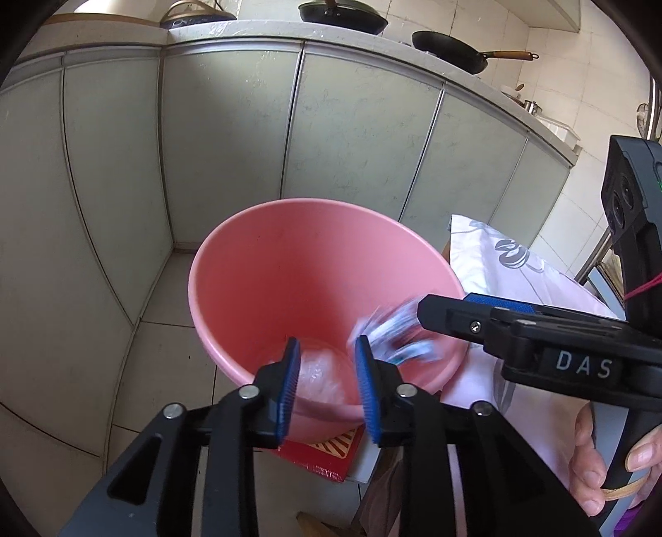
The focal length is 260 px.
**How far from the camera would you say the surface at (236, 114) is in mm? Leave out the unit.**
530

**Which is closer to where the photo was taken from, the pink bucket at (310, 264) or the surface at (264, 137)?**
pink bucket at (310, 264)

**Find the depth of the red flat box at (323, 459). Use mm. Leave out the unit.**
277

